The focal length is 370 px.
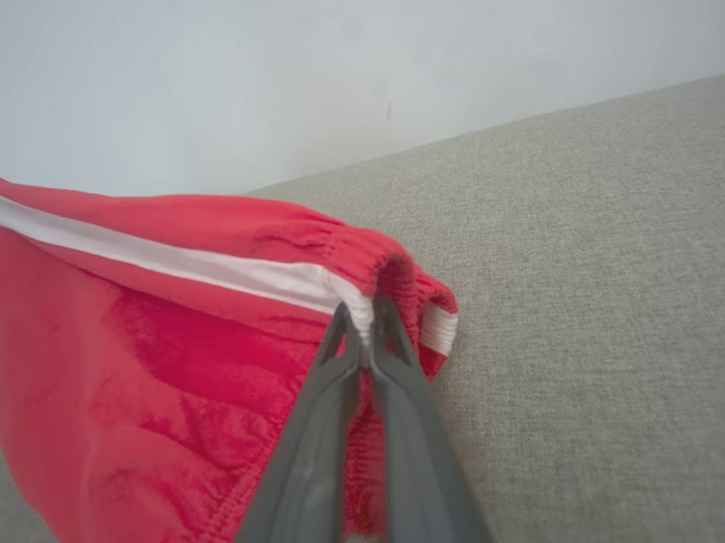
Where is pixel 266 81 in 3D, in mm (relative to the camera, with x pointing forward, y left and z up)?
(502, 122, 244)

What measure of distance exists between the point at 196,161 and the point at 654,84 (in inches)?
23.82

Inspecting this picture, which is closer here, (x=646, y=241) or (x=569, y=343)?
(x=569, y=343)

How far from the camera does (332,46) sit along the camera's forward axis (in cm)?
46.1

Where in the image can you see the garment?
[121, 361]

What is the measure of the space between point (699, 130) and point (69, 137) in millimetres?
776

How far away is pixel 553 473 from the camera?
0.098m

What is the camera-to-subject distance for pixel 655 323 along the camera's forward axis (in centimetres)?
12.0

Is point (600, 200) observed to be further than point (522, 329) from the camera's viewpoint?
Yes

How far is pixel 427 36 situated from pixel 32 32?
532 millimetres

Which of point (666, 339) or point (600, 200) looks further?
point (600, 200)

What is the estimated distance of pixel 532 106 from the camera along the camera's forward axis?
0.446m

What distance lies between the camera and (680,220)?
151 millimetres

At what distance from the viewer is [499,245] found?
17.8 cm

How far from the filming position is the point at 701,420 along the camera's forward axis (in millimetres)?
95

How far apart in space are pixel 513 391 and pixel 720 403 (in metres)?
0.057

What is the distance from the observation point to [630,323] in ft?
0.404

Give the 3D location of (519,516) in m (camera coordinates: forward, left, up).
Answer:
(0.094, -0.043, -0.067)
